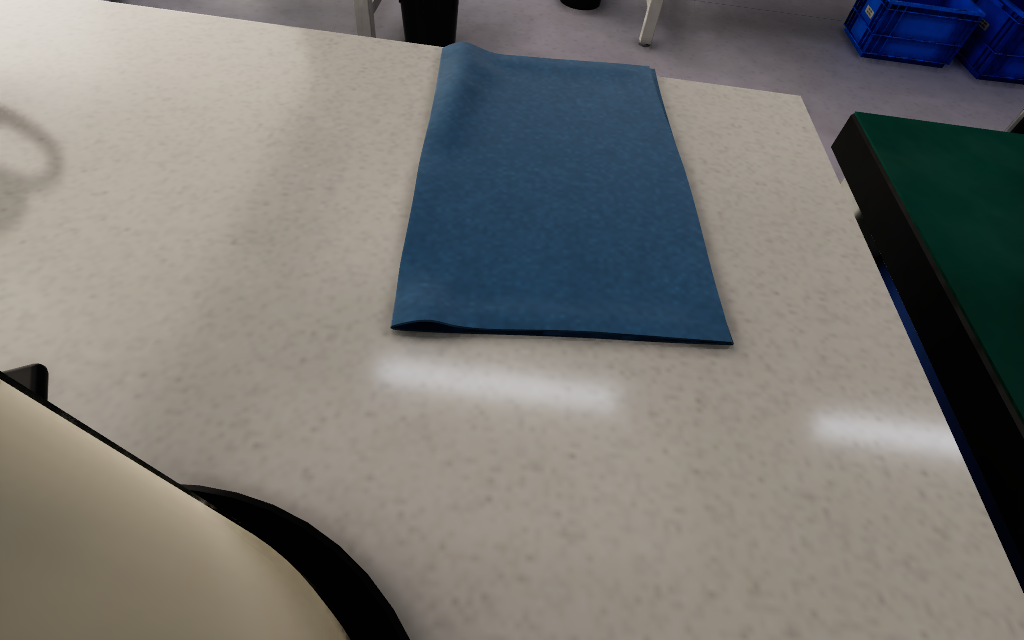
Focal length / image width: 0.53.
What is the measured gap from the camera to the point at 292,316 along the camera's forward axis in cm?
23.4

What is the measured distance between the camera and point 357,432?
0.670 ft

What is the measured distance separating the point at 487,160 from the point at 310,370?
0.157 metres

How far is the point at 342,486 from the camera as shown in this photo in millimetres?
191

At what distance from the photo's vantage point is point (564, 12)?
8.396 ft

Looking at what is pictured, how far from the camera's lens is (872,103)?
7.518ft

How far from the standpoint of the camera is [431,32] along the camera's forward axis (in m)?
2.096

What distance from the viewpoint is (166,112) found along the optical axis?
313mm

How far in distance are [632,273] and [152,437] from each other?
20.7cm

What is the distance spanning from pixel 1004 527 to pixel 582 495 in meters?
0.372

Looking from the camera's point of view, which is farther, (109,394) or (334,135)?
(334,135)

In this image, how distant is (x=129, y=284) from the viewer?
0.236 m

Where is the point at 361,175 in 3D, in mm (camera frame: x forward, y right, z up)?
(295, -80, 77)

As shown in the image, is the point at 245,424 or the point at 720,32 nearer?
the point at 245,424

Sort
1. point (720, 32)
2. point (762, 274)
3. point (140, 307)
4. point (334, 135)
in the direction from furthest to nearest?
point (720, 32) > point (334, 135) > point (762, 274) > point (140, 307)

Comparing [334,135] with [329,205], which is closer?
[329,205]

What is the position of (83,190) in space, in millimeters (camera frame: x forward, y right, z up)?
(269, -207, 63)

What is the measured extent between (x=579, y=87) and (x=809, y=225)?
0.555ft

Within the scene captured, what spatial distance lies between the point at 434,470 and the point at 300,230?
0.455ft

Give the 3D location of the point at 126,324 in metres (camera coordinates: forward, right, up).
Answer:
(0.224, -0.155, -0.002)

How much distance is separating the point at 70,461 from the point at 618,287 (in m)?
0.226

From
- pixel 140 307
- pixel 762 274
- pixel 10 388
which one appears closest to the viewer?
pixel 10 388

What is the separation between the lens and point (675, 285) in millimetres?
263
